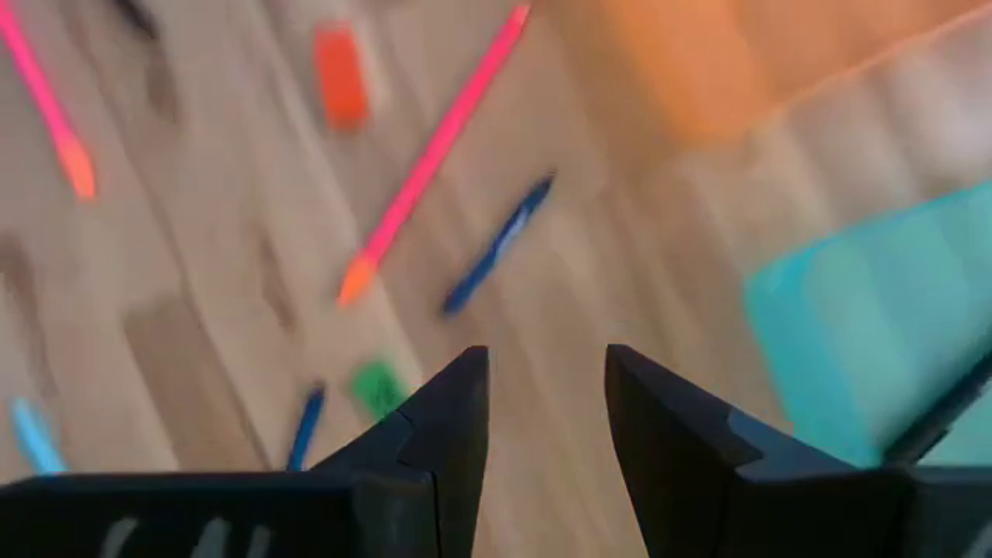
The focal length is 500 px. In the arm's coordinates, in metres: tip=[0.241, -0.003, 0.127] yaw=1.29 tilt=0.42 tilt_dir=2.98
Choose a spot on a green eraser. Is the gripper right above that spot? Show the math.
Green eraser: pixel (374, 389)
Spot straight below the gripper: (541, 335)
Gap right in the picture ≈ -0.083 m
Gap up in the picture ≈ -0.028 m
Picture right, in the arm's axes = (cos(yaw), sin(yaw)) = (cos(1.29), sin(1.29)) = (0.277, 0.961)
Picture up, in the arm's axes = (-sin(yaw), cos(yaw)) = (-0.961, 0.277)
Move = gap right × picture right + gap up × picture up = -0.083 × (0.277, 0.961) + (-0.028) × (-0.961, 0.277) = (0.004, -0.088) m
New position = tip + move = (0.241, -0.003) + (0.004, -0.088) = (0.245, -0.091) m
Distance to move = √(0.004² + (-0.088)²) = 0.088 m
Lined up (within 0.02 m)? 0.088 ≥ 0.02, so no
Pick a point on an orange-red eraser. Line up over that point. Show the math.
Orange-red eraser: pixel (338, 75)
Spot straight below the gripper: (541, 335)
Gap right in the picture ≈ -0.106 m
Gap up in the picture ≈ 0.135 m
Picture right, in the arm's axes = (cos(yaw), sin(yaw)) = (cos(1.29), sin(1.29)) = (0.277, 0.961)
Picture up, in the arm's axes = (-sin(yaw), cos(yaw)) = (-0.961, 0.277)
Move = gap right × picture right + gap up × picture up = -0.106 × (0.277, 0.961) + 0.135 × (-0.961, 0.277) = (-0.159, -0.064) m
New position = tip + move = (0.241, -0.003) + (-0.159, -0.064) = (0.082, -0.067) m
Distance to move = √((-0.159)² + (-0.064)²) = 0.171 m
Lined up already (within 0.02 m)? 0.171 ≥ 0.02, so no
